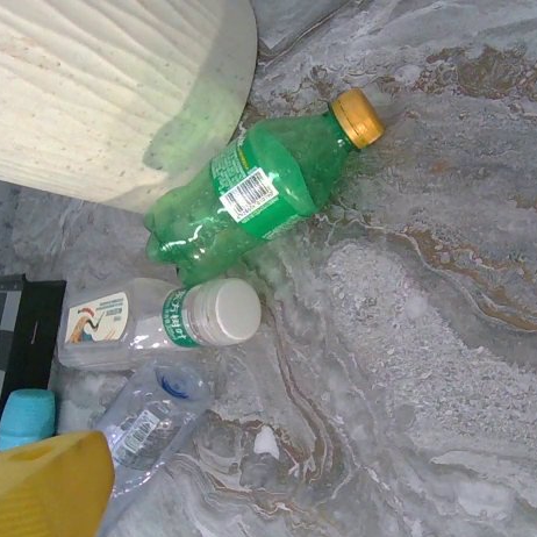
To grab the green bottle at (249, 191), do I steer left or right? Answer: left
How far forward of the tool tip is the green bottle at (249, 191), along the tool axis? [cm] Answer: 17.6
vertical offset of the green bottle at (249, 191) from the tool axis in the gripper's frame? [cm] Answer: up 1.0
